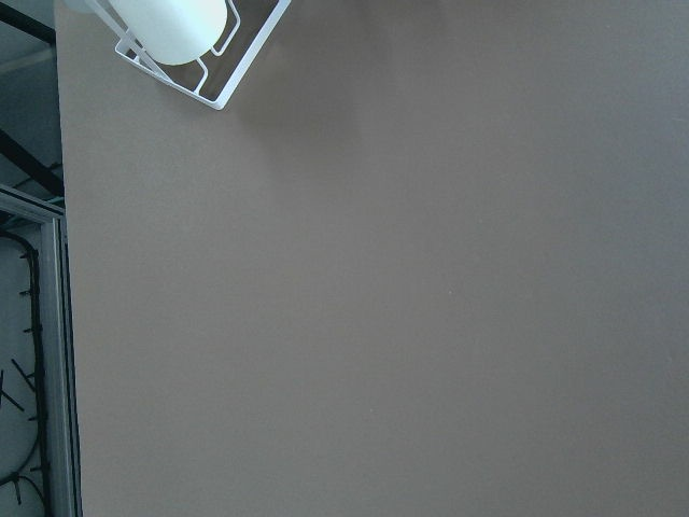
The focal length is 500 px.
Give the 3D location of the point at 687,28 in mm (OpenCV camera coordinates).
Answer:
(287, -195, 415)

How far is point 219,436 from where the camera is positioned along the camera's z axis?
1.384 feet

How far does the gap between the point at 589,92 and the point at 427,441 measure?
1.041ft

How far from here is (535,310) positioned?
1.297 ft

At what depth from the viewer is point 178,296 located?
45.2cm

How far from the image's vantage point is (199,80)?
480 mm

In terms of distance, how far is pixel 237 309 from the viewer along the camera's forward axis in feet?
1.444

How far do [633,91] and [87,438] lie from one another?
0.555 metres

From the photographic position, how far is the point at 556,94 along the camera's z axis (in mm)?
425

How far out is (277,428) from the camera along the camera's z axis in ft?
1.359

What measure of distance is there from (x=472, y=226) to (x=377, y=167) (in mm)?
97

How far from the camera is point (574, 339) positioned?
0.386m

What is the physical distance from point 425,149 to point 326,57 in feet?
0.436

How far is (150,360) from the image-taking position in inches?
17.56

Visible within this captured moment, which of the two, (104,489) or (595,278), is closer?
(595,278)

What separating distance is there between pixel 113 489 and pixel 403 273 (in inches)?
12.23

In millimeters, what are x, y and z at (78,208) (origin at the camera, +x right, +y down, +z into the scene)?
(-261, -52, 490)

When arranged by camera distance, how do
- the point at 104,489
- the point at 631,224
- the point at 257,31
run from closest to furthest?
the point at 631,224
the point at 104,489
the point at 257,31

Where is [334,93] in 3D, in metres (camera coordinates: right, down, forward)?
(-0.010, -0.155, 0.463)

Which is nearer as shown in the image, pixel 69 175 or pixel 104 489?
pixel 104 489

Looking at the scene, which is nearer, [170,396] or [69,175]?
[170,396]

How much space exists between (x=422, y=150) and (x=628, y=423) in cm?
26.8

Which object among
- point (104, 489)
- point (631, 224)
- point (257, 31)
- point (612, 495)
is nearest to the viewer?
point (612, 495)
